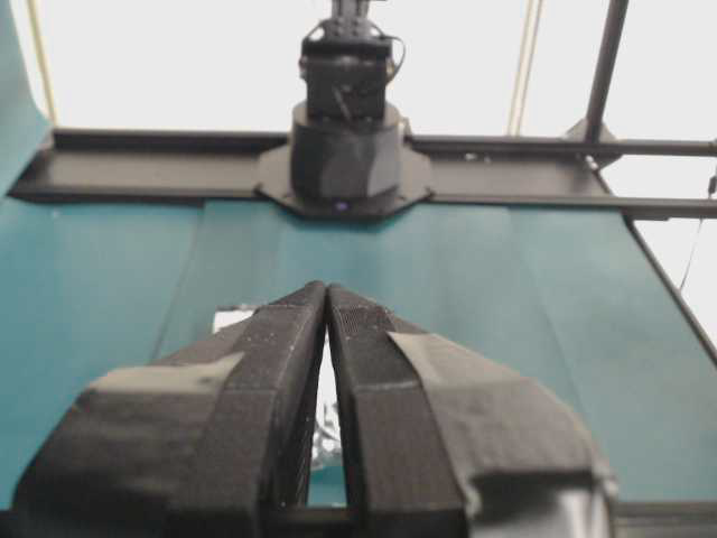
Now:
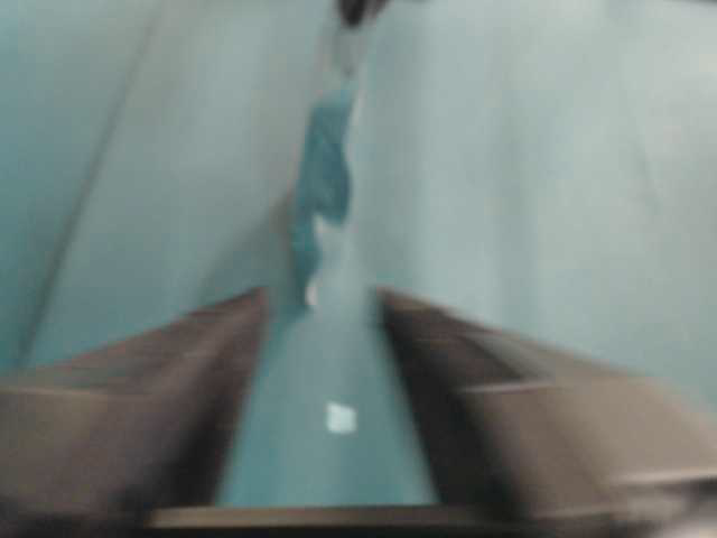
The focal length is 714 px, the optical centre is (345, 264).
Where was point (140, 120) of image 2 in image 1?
[183, 339]
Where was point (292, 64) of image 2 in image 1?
[286, 293]
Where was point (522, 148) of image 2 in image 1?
[456, 327]
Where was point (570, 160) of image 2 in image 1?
[492, 331]
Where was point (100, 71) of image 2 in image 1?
[151, 312]
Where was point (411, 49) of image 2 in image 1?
[370, 274]
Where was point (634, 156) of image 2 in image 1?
[539, 323]
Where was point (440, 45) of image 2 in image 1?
[391, 269]
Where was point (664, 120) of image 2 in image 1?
[559, 298]
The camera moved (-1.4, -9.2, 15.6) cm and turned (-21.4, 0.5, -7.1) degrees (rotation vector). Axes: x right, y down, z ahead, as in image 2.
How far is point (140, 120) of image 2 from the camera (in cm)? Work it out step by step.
Match in image 1: (183, 339)
Lens distortion: small
Without the rotation = (183, 339) rotated by (21.4, -0.5, 7.1) degrees = (179, 45)
Parallax in y = 45 - 120 = -75 px
Pixels from centre = 45 - 264 = -219 px
Depth = (focal length * move down - pixels from centre * move ahead) / parallax = (714 * (-9.2) - (-219) * 15.6) / (-75) = (-6568.8 - (-3416.4)) / (-75) = -3152.4 / (-75) = 42.0 cm
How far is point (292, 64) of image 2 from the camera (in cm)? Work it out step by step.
Match in image 1: (286, 293)
Lens distortion: small
Without the rotation = (286, 293) rotated by (21.4, -0.5, 7.1) degrees = (290, 9)
Parallax in y = 9 - 64 = -55 px
Pixels from centre = 9 - 264 = -255 px
Depth = (focal length * move down - pixels from centre * move ahead) / parallax = (714 * (-9.2) - (-255) * 15.6) / (-55) = (-6568.8 - (-3978)) / (-55) = -2590.8 / (-55) = 47.1 cm
